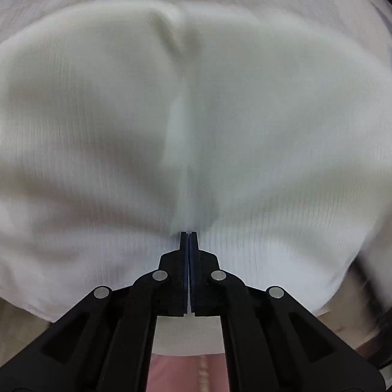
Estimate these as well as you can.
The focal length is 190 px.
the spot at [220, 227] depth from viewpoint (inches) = 5
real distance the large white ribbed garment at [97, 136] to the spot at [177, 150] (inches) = 2
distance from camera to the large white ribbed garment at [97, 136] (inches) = 4
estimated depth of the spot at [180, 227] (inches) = 5
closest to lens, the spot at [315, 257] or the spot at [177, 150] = spot at [177, 150]
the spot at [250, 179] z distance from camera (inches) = 4
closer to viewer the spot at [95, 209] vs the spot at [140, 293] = spot at [140, 293]
